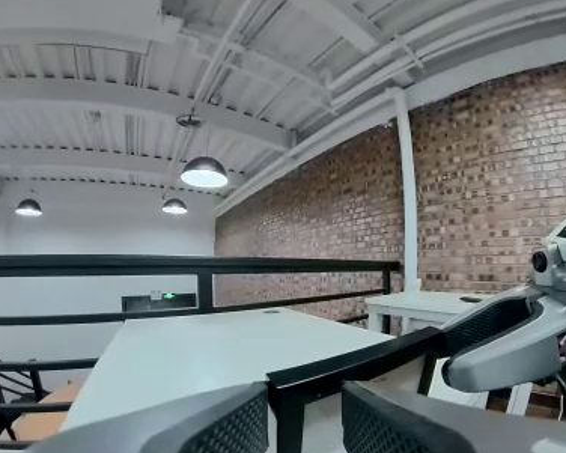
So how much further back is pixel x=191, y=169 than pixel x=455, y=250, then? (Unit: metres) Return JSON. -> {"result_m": 0.88}
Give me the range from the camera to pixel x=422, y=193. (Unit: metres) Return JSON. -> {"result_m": 1.79}
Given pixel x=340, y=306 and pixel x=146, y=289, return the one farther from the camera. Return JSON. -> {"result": "pixel x=146, y=289"}
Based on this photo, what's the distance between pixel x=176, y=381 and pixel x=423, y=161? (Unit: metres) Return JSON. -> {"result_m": 2.24}
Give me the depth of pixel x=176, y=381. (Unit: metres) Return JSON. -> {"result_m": 0.28}
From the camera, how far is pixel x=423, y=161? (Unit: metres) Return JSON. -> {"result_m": 1.82}
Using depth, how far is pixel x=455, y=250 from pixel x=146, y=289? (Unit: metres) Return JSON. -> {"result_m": 5.99}
